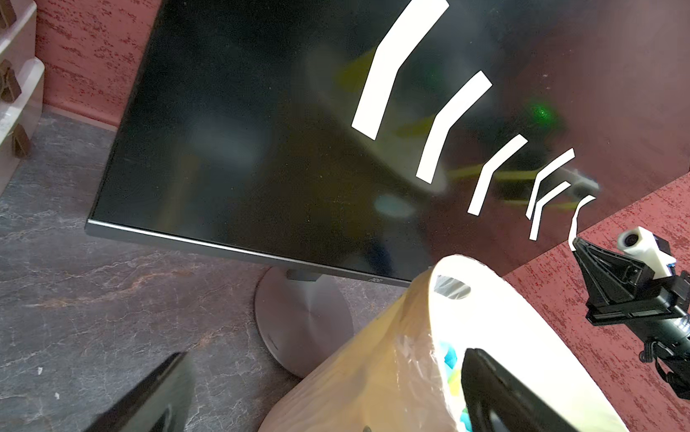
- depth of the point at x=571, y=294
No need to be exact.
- 0.73 meters
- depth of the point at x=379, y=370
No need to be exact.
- 0.19 meters
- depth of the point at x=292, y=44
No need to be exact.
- 0.13 meters
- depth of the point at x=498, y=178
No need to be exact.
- 0.28 meters
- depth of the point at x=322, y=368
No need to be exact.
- 0.30 meters
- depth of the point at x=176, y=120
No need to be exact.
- 0.14 meters
